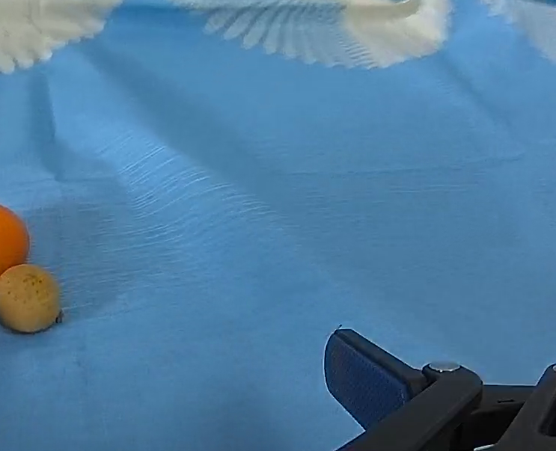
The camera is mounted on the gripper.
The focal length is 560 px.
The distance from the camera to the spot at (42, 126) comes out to 27.1 centimeters.
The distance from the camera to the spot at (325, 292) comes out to 21.8 centimeters.
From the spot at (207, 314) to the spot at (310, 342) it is 4.0 centimeters.
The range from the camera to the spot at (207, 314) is 20.9 centimeters.
